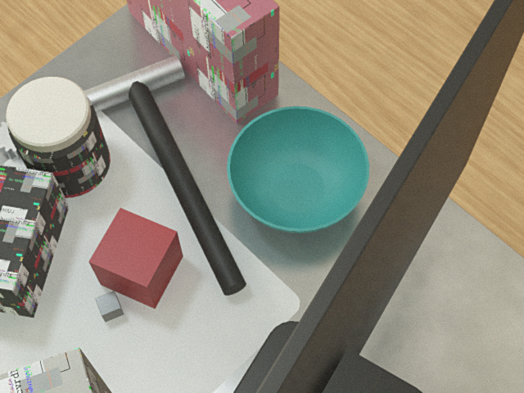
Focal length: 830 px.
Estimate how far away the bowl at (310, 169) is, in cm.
84.2
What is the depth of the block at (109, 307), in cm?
83.0
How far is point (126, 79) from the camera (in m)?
0.92
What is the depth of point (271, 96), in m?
0.93
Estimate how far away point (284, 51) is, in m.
1.71
